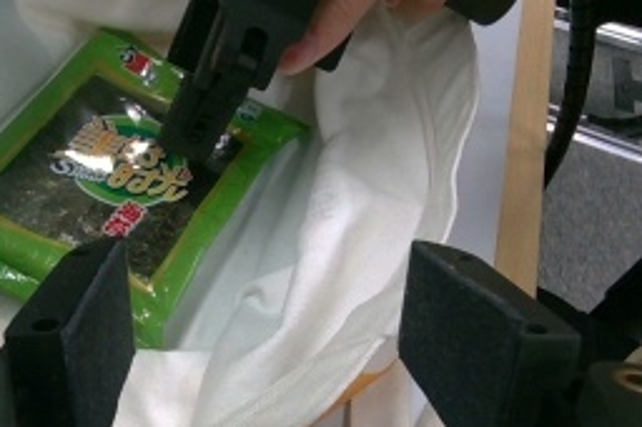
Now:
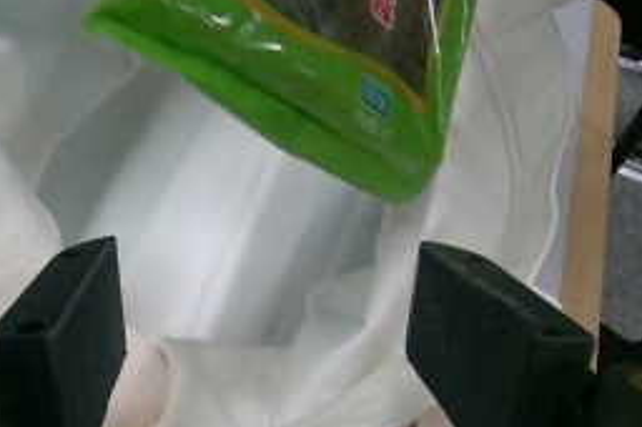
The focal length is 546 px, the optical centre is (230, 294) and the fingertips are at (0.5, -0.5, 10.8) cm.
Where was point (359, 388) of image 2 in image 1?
[274, 388]
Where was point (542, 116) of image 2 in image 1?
[453, 107]
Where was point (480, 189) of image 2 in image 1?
[400, 181]
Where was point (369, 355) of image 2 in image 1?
[287, 355]
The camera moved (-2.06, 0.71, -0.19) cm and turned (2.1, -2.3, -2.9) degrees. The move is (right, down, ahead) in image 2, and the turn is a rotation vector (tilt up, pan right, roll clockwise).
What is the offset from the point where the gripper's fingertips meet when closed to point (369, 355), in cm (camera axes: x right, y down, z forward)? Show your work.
Match in image 1: (287, 355)
Lens distortion: small
Corrected for the turn = (287, 355) rotated by (-2.1, 2.3, 2.9) degrees = (306, 379)
Shift in x = 306 - 369 = -63 px
Pixels from centre = 306 - 230 = 76 px
Depth = (focal length * move right - pixels from centre * move ahead) / shift = (546 * (-2.06) - 76 * (-0.19)) / (-63) = (-1124.76 - (-14.44)) / (-63) = -1110.32 / (-63) = 17.6 cm
Right of the camera = (x - centre x) * depth / focal length = (369 - 230) * 17.6 / 546 = 4.5 cm
Down from the camera = (y - centre y) * depth / focal length = (355 - 294) * 17.6 / 546 = 2.0 cm
From the fingertips = (right, down, depth) - fingertips = (4.5, 2.0, 17.6) - (0.5, -0.5, 10.8) = (4.0, 2.5, 6.8) cm
Between the fingers? no
